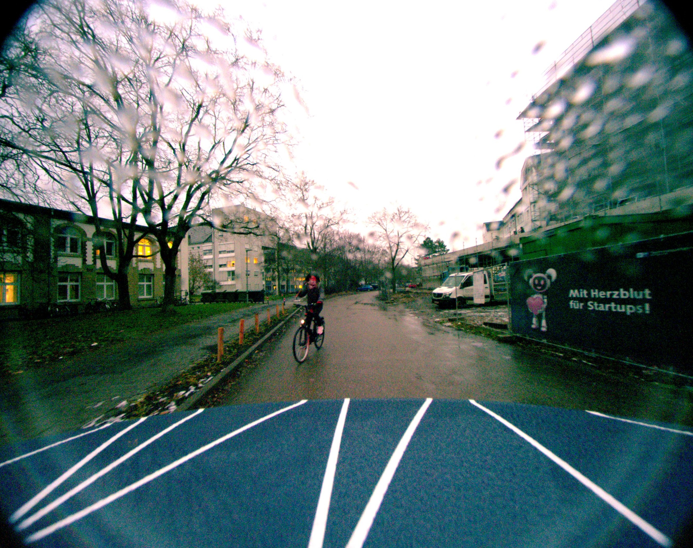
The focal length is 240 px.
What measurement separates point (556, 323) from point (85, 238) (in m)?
29.1

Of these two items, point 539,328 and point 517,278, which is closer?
point 539,328

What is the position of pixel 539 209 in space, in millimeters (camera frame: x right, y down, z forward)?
(27722, -9747, 35252)

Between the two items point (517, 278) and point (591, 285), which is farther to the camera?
point (517, 278)

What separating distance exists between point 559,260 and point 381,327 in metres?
5.96

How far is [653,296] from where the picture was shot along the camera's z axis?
3.33 m

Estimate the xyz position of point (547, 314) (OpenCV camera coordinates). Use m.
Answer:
(4.11, 0.78, 5.02)

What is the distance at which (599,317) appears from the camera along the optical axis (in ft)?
13.2

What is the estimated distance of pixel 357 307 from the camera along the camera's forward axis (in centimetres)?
1847

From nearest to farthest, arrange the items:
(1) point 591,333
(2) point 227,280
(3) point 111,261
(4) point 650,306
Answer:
1. (4) point 650,306
2. (1) point 591,333
3. (3) point 111,261
4. (2) point 227,280

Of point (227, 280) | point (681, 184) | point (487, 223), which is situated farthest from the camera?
point (487, 223)

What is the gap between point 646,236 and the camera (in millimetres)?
4996

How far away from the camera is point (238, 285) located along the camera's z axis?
53.2m

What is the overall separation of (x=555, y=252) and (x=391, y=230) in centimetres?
2155

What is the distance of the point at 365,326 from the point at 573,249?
22.7ft

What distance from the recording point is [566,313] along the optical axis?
15.1 feet

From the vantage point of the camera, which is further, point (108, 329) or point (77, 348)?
point (108, 329)

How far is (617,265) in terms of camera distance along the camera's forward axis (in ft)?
12.5

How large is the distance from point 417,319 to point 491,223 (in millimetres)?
79798

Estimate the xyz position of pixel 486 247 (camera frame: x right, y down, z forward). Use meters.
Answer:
(16.41, -3.46, 28.85)

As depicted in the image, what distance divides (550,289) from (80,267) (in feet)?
93.9

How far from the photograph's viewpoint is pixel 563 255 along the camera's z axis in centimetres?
588

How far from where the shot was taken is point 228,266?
54.1 meters
